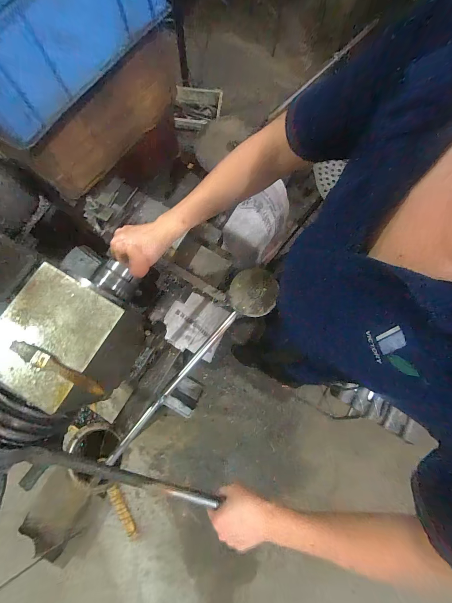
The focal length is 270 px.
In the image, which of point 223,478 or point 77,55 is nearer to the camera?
point 77,55

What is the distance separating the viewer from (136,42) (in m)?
0.478

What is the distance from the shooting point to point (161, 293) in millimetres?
574

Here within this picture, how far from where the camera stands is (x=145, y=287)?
556 mm

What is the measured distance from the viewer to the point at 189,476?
1.323m

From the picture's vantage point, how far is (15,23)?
329 mm

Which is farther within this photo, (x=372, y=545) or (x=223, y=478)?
(x=223, y=478)

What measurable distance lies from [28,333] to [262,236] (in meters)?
0.633

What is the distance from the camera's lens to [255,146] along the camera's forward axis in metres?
0.379

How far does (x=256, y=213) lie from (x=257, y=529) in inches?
27.67

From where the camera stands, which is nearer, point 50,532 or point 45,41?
point 45,41

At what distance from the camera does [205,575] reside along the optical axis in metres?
1.240

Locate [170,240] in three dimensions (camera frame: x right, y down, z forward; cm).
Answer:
(-8.9, -9.9, 42.9)

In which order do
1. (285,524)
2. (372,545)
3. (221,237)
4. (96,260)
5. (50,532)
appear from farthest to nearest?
(50,532) → (96,260) → (221,237) → (285,524) → (372,545)

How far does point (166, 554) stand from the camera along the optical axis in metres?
1.253

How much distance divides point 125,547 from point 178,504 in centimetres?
27.8

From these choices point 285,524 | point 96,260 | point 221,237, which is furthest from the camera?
point 96,260

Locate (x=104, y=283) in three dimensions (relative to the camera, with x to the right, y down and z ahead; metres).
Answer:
(-0.209, -0.032, 0.459)

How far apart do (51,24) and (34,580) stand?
2.043 meters

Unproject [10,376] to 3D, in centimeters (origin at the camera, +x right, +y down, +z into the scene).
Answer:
(-30.1, 10.4, 37.2)

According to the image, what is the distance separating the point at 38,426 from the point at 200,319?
407 mm

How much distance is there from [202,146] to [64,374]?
61.6 centimetres

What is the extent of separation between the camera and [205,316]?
2.374 ft
